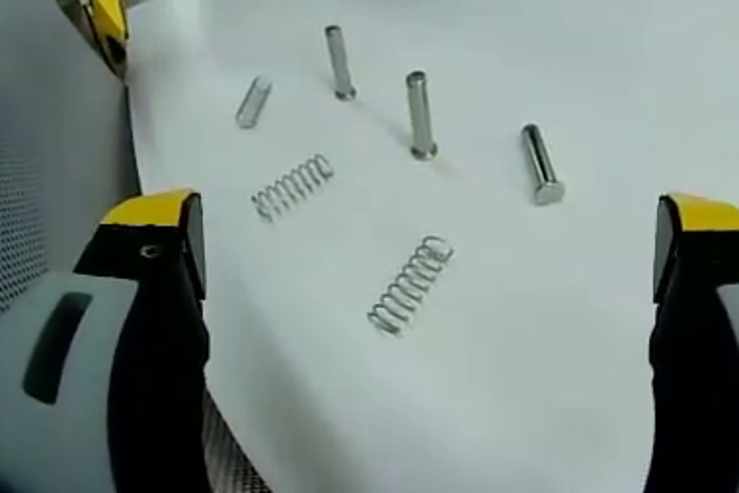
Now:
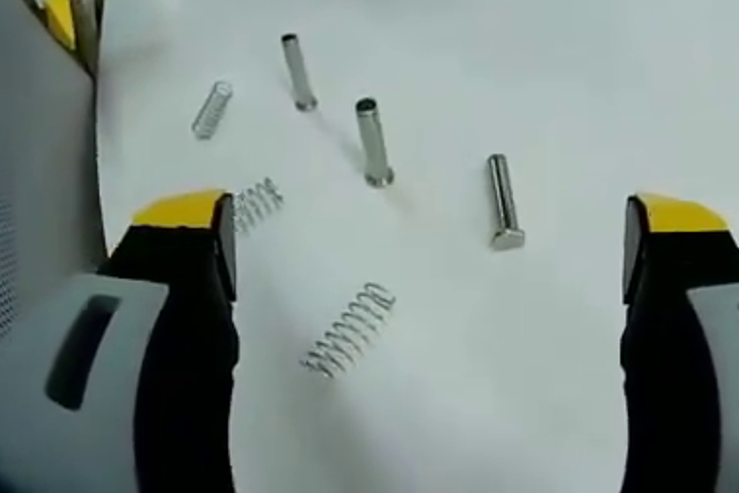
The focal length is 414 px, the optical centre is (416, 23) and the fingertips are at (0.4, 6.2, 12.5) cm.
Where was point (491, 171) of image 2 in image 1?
[526, 139]
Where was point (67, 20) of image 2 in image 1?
[116, 14]
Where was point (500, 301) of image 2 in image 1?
[544, 251]
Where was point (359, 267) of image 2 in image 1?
[416, 225]
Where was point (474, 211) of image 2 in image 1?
[515, 173]
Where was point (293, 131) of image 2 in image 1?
[335, 117]
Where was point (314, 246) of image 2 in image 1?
[368, 212]
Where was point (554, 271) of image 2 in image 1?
[592, 220]
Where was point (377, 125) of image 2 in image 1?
[424, 100]
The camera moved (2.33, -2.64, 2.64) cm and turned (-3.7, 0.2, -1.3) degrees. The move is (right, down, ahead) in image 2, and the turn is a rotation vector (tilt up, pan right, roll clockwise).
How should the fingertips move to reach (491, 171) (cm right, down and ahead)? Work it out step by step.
Same point in image 1: (526, 139)
Lens distortion: small
Corrected for the turn = (526, 139) rotated by (3.7, -0.2, 1.3) degrees = (520, 113)
Parallax in y = 113 - 171 = -58 px
Pixels from centre = 113 - 23 = 90 px
Depth = (focal length * move down - pixels from centre * move ahead) / parallax = (414 * (-2.64) - 90 * 2.64) / (-58) = (-1092.96 - 237.6) / (-58) = -1330.56 / (-58) = 22.9 cm
Right of the camera ≈ 4.4 cm
Down from the camera ≈ 8.7 cm
From the fingertips = (right, down, depth) - fingertips = (4.4, 8.7, 22.9) - (0.4, 6.2, 12.5) = (4.0, 2.5, 10.4) cm
Between the fingers? no
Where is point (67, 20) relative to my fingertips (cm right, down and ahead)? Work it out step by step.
Same point in image 1: (116, 14)
Lens distortion: too large to triangulate
Depth by eye ≈ 20.8 cm
Right of the camera ≈ -23.8 cm
Down from the camera ≈ -0.2 cm
From the fingertips = (right, down, depth) - fingertips = (-23.8, -0.2, 20.8) - (0.4, 6.2, 12.5) = (-24.2, -6.4, 8.3) cm
Between the fingers? no
